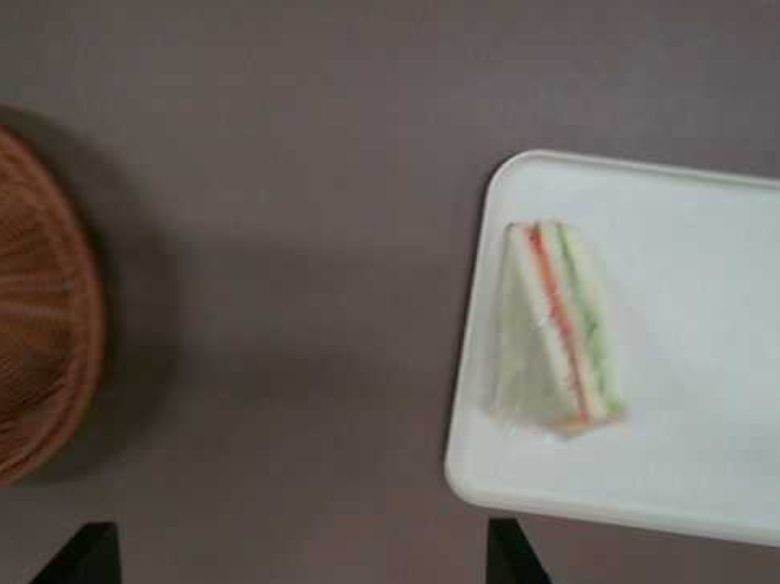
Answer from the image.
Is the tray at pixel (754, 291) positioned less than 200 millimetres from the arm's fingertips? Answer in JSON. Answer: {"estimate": false}
